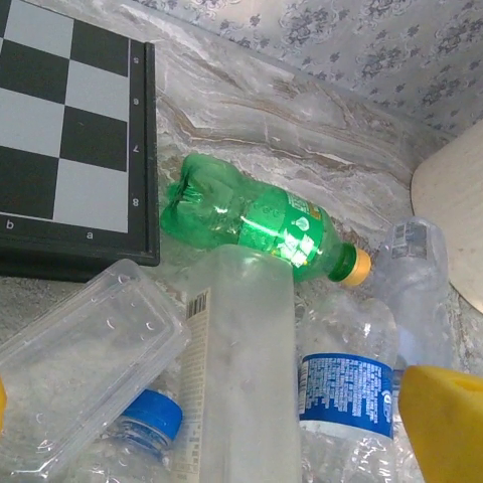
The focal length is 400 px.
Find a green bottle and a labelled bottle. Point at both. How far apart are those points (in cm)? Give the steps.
Green bottle: pixel (219, 206), depth: about 24.8 cm
Labelled bottle: pixel (346, 336), depth: about 24.8 cm
Gap in the image plane: about 11.5 cm
Depth gap = 24.8 - 24.8 = 0.0 cm
Straight-line distance = sqrt(gap in the image plane^2 + depth gap^2) = sqrt(11.5^2 + 0.0^2) = 11.5 cm
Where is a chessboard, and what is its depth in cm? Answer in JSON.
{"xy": [11, 108], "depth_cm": 22.2}
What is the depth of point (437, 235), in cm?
34.0
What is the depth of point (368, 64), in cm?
48.7
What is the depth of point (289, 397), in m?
0.209
